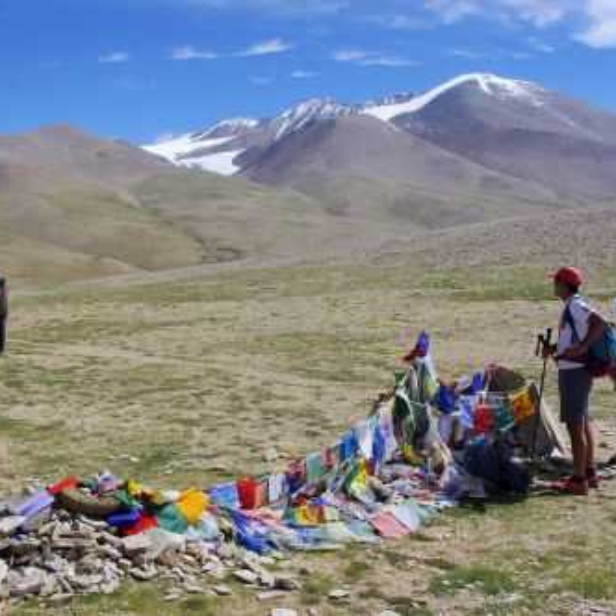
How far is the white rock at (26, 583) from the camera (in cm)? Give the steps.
Edges: (8, 579), (47, 579)
Physical size ≈ 33.5 cm
Size in the image = 47 - 8 = 39 px
Focal length ≈ 930 px
Depth = focal length * physical size / size in the image = 930 * 33.5 / 39 = 798.8 cm
